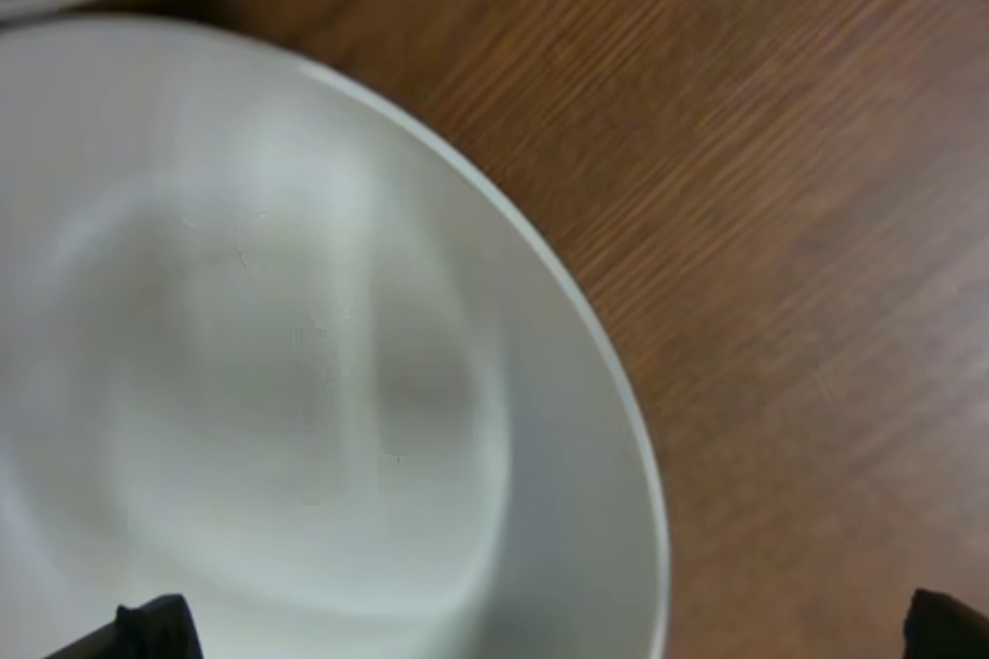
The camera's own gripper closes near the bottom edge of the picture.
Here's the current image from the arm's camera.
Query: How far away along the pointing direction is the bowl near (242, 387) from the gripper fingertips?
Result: 97mm in the pointing direction.
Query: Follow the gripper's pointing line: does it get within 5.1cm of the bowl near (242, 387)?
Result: No.
